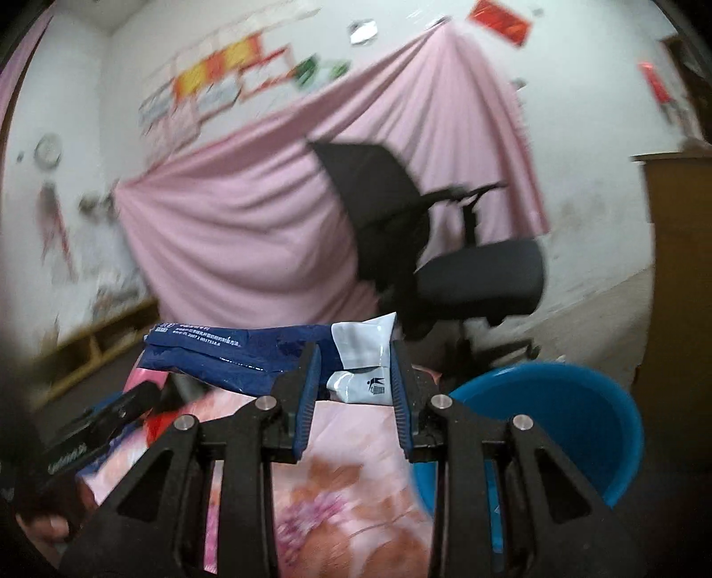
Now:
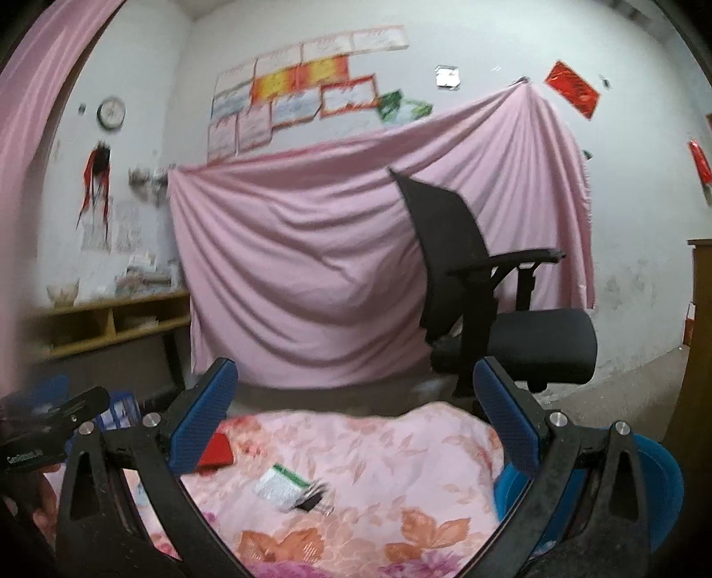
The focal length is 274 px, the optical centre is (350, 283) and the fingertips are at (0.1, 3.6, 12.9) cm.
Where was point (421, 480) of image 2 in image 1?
[329, 427]
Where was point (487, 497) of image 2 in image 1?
[388, 443]
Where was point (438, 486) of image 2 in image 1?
[340, 433]
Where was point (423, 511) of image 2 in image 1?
[323, 457]
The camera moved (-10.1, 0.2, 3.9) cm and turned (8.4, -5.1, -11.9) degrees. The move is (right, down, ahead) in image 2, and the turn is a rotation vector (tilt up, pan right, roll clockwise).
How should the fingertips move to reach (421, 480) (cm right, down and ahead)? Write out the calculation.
Match in image 1: (329, 427)
Lens distortion: too large to triangulate
Depth by eye ≈ 19.8 cm
Right of the camera ≈ 6.6 cm
Down from the camera ≈ 18.2 cm
From the fingertips = (right, down, depth) - fingertips = (6.6, 18.2, 19.8) - (0.1, 3.6, 12.9) = (6.5, 14.6, 6.9) cm
Between the fingers? no
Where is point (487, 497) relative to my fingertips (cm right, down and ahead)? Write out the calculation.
Match in image 1: (388, 443)
Lens distortion: too large to triangulate
Depth by eye ≈ 16.2 cm
Right of the camera ≈ 12.1 cm
Down from the camera ≈ 19.0 cm
From the fingertips = (right, down, depth) - fingertips = (12.1, 19.0, 16.2) - (0.1, 3.6, 12.9) = (12.0, 15.4, 3.3) cm
Between the fingers? no
